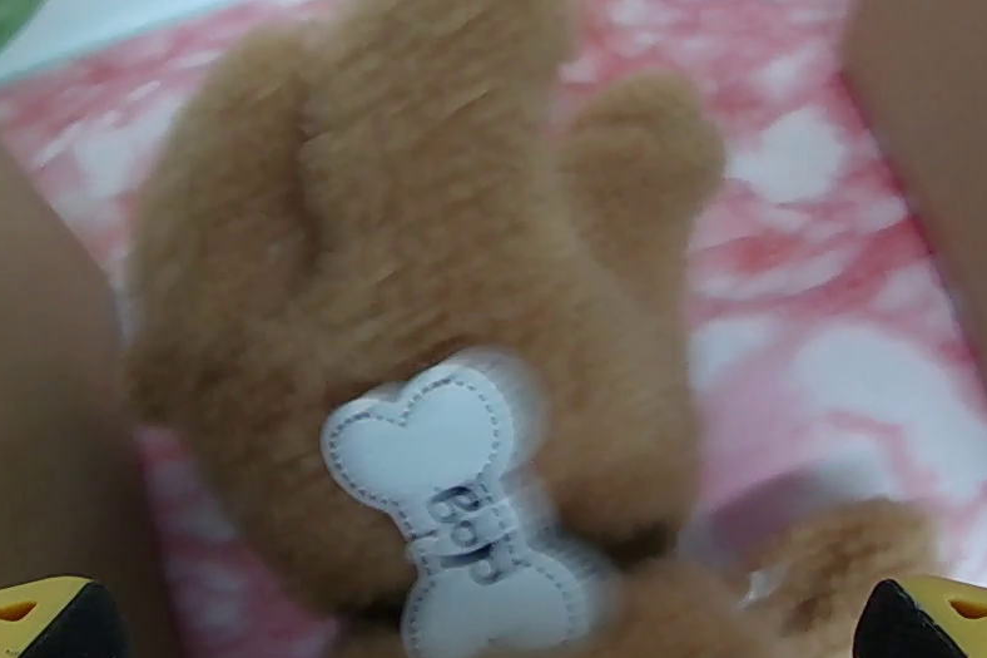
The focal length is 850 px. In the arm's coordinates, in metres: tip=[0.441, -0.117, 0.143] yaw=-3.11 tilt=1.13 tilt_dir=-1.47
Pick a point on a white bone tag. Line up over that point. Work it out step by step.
White bone tag: at (465, 500)
Going straight down, the gripper lands at: (480, 657)
Gap right in the image: about 0.000 m
Gap up in the image: about 0.025 m
Image right, in the arm's axes = (cos(yaw), sin(yaw)) = (cos(-3.11), sin(-3.11)) = (-1.000, -0.032)
Image up, in the arm's axes = (-sin(yaw), cos(yaw)) = (0.032, -1.000)
Move = gap right * image right + gap up * image up = 0.000 * (-1.000, -0.032) + 0.025 * (0.032, -1.000) = (0.001, -0.025) m
Goal = tip + move = (0.441, -0.117) + (0.001, -0.025) = (0.442, -0.142) m
Length of the move = sqrt(0.001^2 + (-0.025)^2) = 0.025 m
Lined up already (within 0.02 m)? 0.025 >= 0.02, so no
